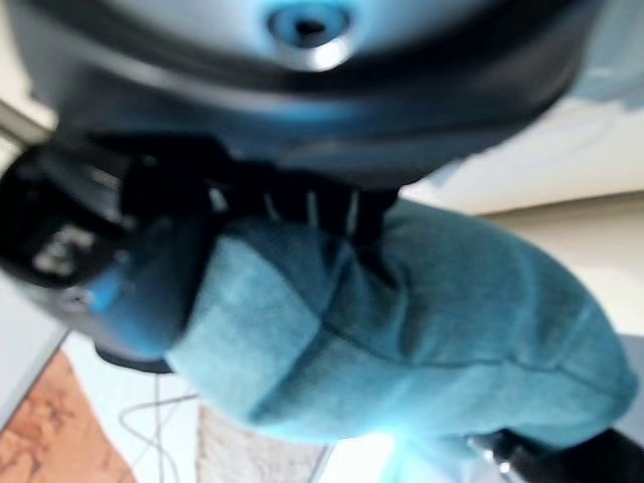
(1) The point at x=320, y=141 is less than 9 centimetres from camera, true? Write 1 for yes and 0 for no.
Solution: 1
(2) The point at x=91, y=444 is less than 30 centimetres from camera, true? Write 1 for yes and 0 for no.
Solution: 0
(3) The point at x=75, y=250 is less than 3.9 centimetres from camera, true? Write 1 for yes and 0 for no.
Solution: 0
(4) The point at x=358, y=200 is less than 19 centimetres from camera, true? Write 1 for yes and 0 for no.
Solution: 1
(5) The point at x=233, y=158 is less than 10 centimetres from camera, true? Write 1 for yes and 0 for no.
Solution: 1
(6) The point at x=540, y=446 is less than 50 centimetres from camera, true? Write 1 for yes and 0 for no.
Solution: 1
